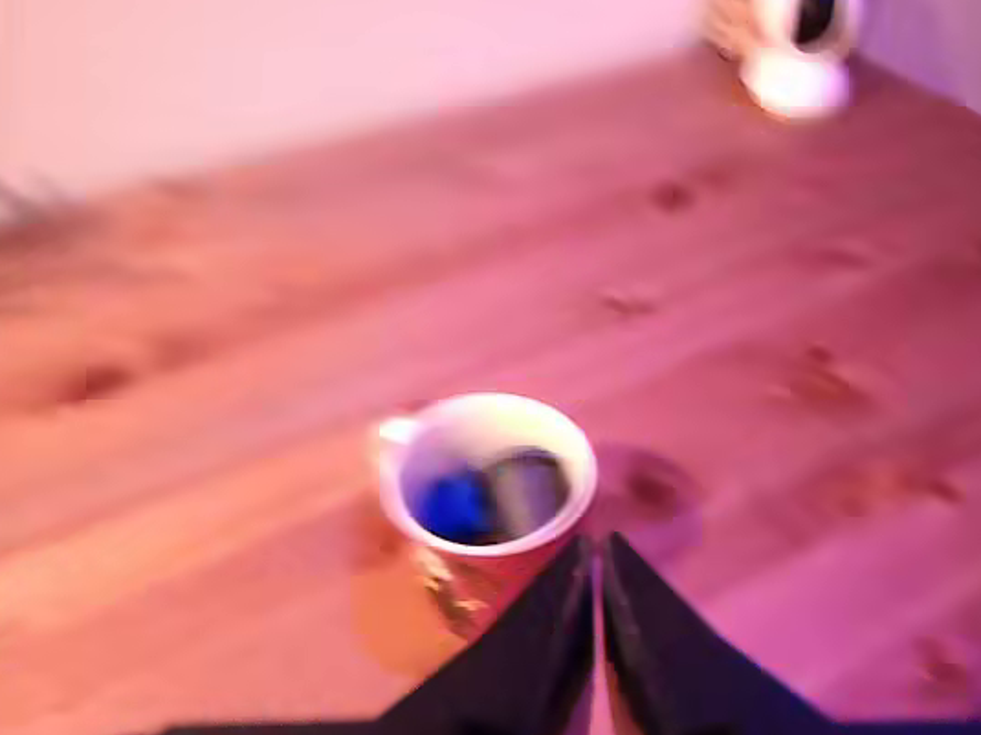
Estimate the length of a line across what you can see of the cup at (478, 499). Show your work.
Physical size ≈ 8.1 cm
Opposite edges: (409, 539), (585, 439)
Size in pixels = √((585 - 409)² + (539 - 439)²) = 202 px
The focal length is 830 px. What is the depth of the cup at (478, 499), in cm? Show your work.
Depth = focal length · physical size / size in pixels = 830 · 8.1 / 202 = 33.3 cm
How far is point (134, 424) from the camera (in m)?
0.460
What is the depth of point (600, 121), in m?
0.714
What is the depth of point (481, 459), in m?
0.374
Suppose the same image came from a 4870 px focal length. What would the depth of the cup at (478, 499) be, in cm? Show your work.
Depth = focal length · physical size / size in pixels = 4870 · 8.1 / 202 = 195.3 cm
